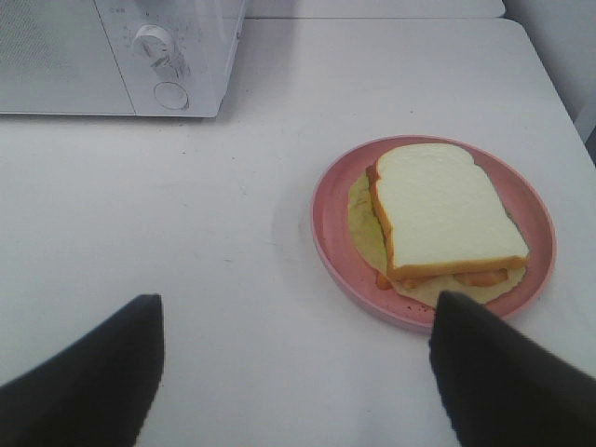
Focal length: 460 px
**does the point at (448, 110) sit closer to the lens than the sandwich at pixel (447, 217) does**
Nope

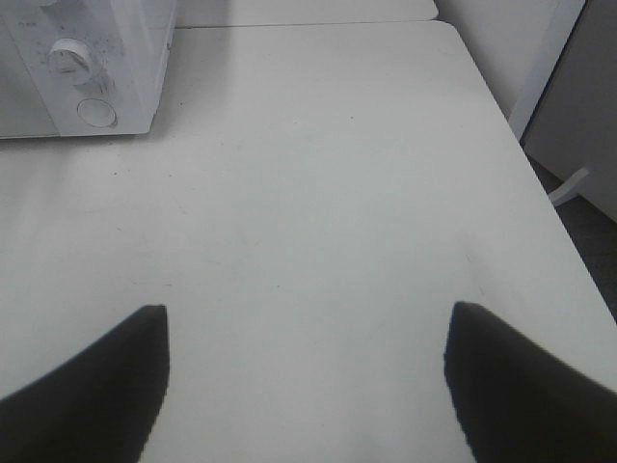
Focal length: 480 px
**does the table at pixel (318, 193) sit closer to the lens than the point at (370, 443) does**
Nope

